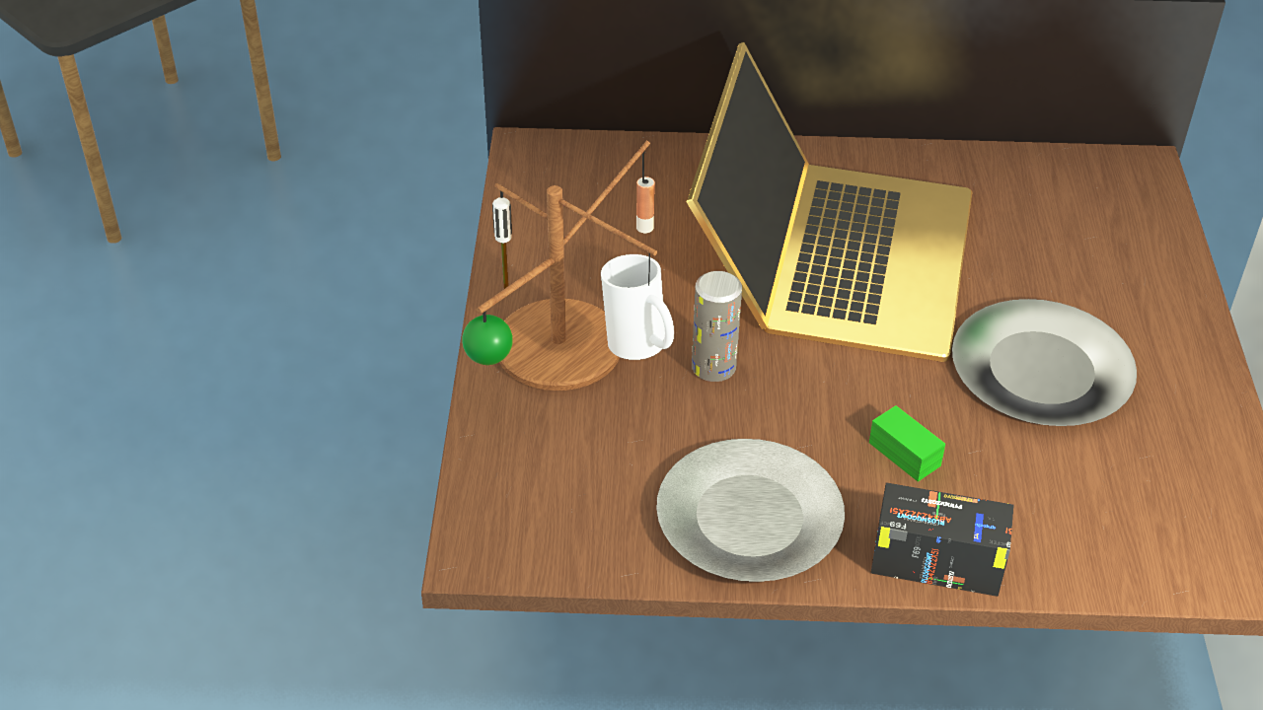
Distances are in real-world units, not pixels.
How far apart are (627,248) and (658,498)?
439mm

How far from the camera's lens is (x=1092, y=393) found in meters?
1.957

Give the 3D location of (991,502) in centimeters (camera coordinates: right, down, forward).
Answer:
(37.4, 15.3, 174.3)

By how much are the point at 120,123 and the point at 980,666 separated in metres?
2.124

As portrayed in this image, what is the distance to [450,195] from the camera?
3.387 m

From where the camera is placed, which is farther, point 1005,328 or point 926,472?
point 1005,328

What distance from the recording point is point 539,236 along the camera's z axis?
85.21 inches

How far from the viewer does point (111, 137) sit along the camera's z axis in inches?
138.42

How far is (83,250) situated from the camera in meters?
3.253

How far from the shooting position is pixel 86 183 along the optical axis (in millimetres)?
3403

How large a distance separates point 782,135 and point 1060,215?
14.96 inches

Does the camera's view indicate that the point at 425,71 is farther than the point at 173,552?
Yes

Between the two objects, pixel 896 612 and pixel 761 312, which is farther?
pixel 761 312

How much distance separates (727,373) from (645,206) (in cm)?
22.2

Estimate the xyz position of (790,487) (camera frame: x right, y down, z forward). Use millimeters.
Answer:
(176, 146, 1850)

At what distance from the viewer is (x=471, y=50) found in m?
3.760

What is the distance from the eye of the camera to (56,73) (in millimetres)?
3682
